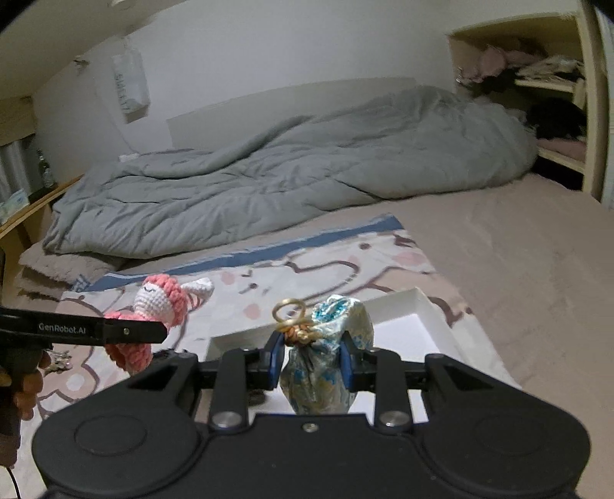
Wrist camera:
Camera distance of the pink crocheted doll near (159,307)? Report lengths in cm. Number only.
22.1

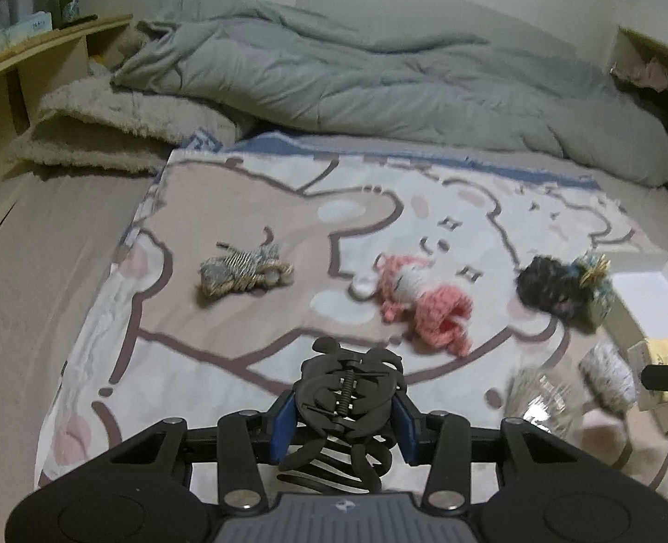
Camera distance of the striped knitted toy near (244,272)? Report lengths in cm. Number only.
34.5

